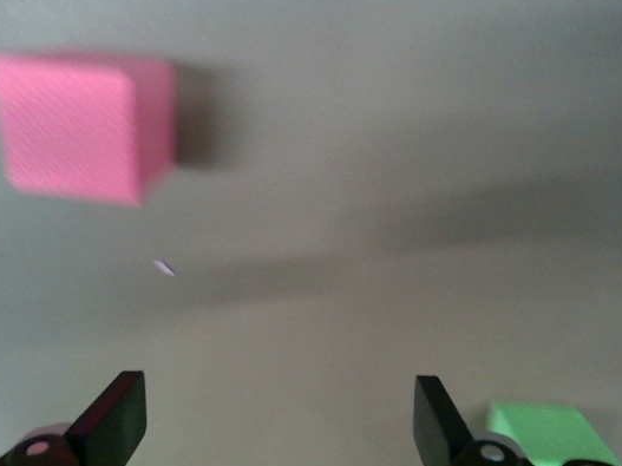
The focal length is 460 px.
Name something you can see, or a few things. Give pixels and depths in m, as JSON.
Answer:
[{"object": "red block", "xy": [82, 124], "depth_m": 0.197}]

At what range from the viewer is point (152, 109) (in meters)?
0.221

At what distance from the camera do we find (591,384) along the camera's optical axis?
32.2 centimetres

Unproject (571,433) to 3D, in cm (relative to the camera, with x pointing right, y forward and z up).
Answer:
(17.7, 31.0, -13.6)

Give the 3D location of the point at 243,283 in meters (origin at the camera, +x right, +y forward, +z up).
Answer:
(-0.044, 0.298, -0.033)

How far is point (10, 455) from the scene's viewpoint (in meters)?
0.102

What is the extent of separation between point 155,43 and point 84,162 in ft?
0.252

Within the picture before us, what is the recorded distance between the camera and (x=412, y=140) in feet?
0.829

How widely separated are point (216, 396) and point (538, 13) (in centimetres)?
31.8

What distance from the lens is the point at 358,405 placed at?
34.0 cm

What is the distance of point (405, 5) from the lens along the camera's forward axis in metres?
0.223

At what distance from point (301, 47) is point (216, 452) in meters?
0.312

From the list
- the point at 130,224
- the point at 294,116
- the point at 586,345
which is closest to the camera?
the point at 294,116

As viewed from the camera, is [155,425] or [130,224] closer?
[130,224]

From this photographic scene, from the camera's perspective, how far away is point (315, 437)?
35.6cm

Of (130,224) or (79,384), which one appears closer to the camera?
(130,224)

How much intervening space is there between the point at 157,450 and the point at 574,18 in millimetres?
407

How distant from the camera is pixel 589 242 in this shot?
0.901 feet
